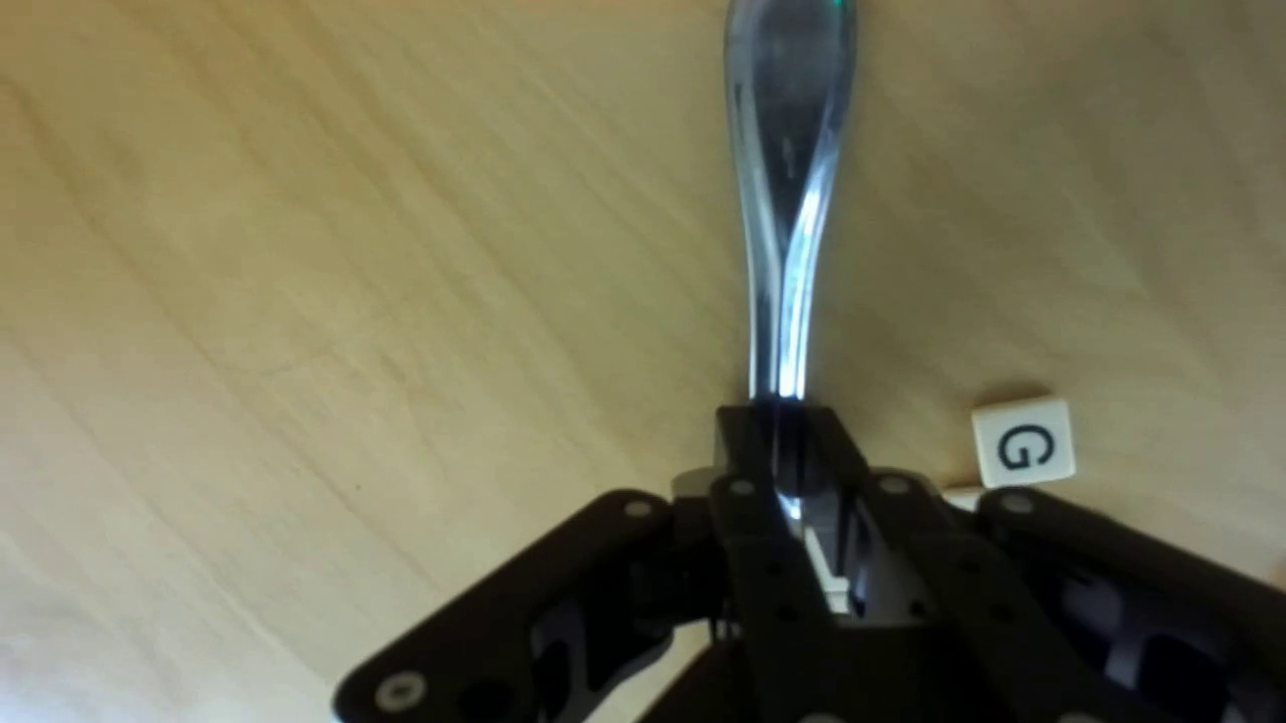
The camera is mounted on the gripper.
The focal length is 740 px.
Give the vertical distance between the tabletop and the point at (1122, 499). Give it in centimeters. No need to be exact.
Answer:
It's 0 cm up.
